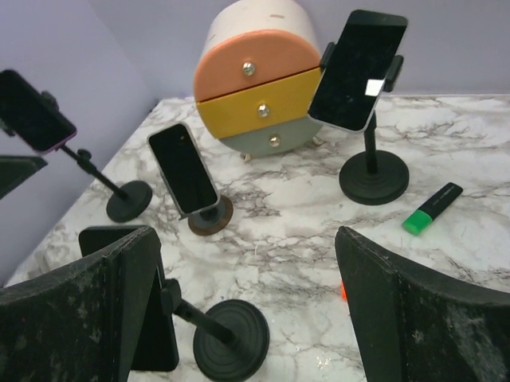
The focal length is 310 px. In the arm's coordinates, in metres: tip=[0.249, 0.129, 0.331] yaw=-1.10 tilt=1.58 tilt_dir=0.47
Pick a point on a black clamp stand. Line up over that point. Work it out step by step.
Black clamp stand: pixel (374, 177)
Spot straight below the gripper: (335, 372)
Error right in the picture ≈ 0.113 m
Error up in the picture ≈ 0.272 m
Picture right, in the arm's axes = (cos(yaw), sin(yaw)) = (cos(-1.10), sin(-1.10)) = (0.454, -0.891)
Picture up, in the arm's axes = (-sin(yaw), cos(yaw)) = (0.891, 0.454)
Move = error right * picture right + error up * picture up = 0.113 * (0.454, -0.891) + 0.272 * (0.891, 0.454) = (0.294, 0.023) m
Goal = tip + move = (0.249, 0.129) + (0.294, 0.023) = (0.543, 0.152) m
Distance to move = sqrt(0.294^2 + 0.023^2) = 0.295 m
Lined up already (within 0.02 m)? 0.295 >= 0.02, so no
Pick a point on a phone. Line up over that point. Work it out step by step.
Phone: pixel (349, 89)
Spot straight below the gripper: (335, 372)
Error right in the picture ≈ 0.086 m
Error up in the picture ≈ 0.239 m
Picture right, in the arm's axes = (cos(yaw), sin(yaw)) = (cos(-1.10), sin(-1.10)) = (0.454, -0.891)
Picture up, in the arm's axes = (-sin(yaw), cos(yaw)) = (0.891, 0.454)
Move = error right * picture right + error up * picture up = 0.086 * (0.454, -0.891) + 0.239 * (0.891, 0.454) = (0.252, 0.032) m
Goal = tip + move = (0.249, 0.129) + (0.252, 0.032) = (0.501, 0.161) m
Distance to move = sqrt(0.252^2 + 0.032^2) = 0.254 m
Lined up already (within 0.02 m)? 0.254 >= 0.02, so no
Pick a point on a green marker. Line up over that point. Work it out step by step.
Green marker: pixel (445, 196)
Spot straight below the gripper: (335, 372)
Error right in the picture ≈ 0.199 m
Error up in the picture ≈ 0.212 m
Picture right, in the arm's axes = (cos(yaw), sin(yaw)) = (cos(-1.10), sin(-1.10)) = (0.454, -0.891)
Picture up, in the arm's axes = (-sin(yaw), cos(yaw)) = (0.891, 0.454)
Move = error right * picture right + error up * picture up = 0.199 * (0.454, -0.891) + 0.212 * (0.891, 0.454) = (0.279, -0.081) m
Goal = tip + move = (0.249, 0.129) + (0.279, -0.081) = (0.528, 0.048) m
Distance to move = sqrt(0.279^2 + (-0.081)^2) = 0.291 m
Lined up already (within 0.02 m)? 0.291 >= 0.02, so no
